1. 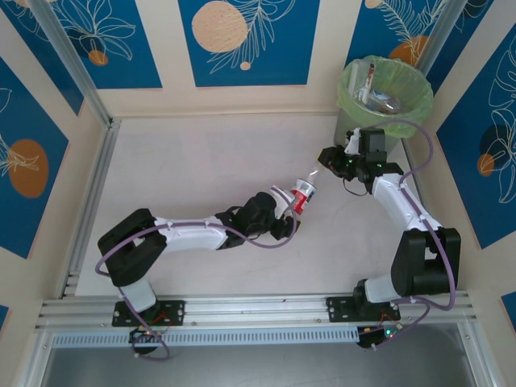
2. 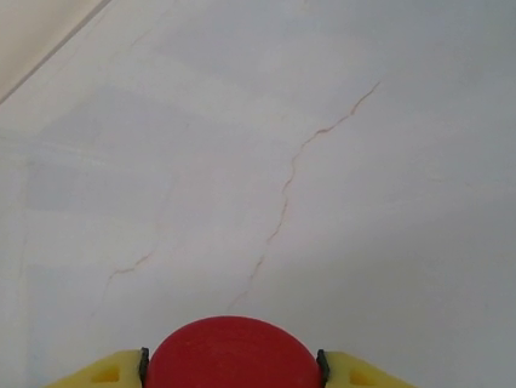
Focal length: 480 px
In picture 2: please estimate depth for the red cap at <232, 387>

about 7.5 cm

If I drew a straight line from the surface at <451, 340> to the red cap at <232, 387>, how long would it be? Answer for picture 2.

about 19.2 cm

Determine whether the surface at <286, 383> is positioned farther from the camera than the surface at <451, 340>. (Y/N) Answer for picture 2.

N

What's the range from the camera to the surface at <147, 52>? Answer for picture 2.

about 44.5 cm

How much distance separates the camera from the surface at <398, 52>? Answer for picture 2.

about 27.5 cm

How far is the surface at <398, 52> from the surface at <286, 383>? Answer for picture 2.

about 23.8 cm

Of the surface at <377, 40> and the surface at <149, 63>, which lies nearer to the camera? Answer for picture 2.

the surface at <377, 40>

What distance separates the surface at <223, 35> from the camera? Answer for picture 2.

about 37.5 cm

